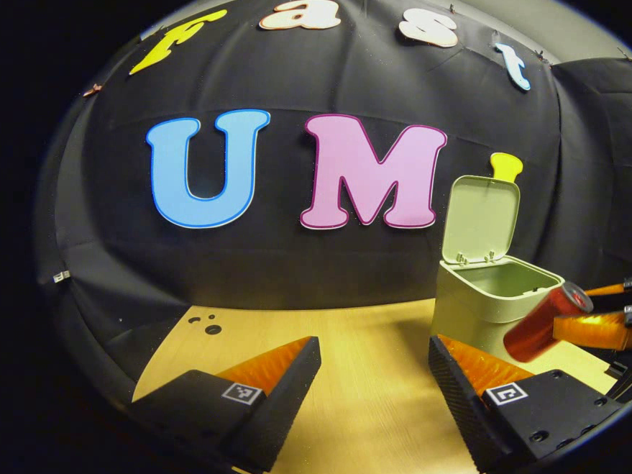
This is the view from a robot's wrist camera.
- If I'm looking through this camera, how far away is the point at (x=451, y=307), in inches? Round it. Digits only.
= 13
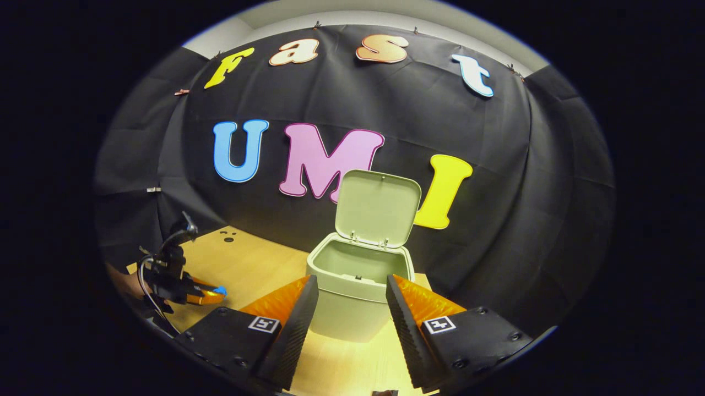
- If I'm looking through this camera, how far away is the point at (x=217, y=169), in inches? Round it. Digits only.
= 23
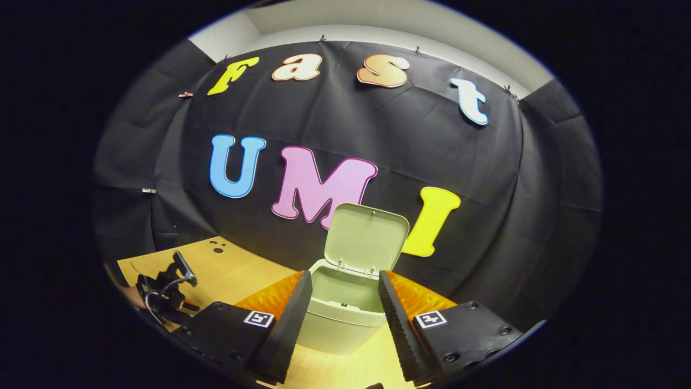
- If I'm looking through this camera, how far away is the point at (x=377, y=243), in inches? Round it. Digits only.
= 16
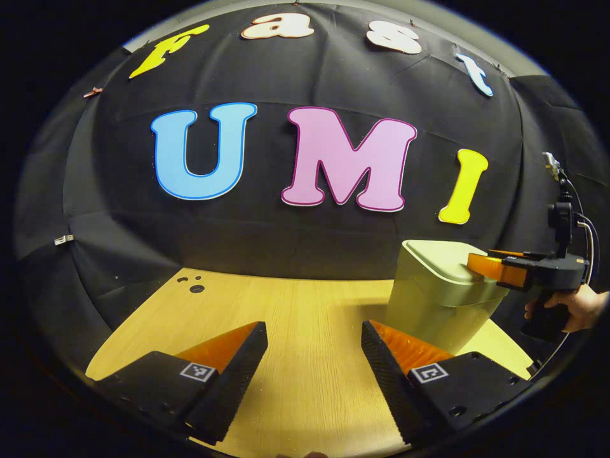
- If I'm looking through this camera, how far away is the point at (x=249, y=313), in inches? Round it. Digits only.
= 20
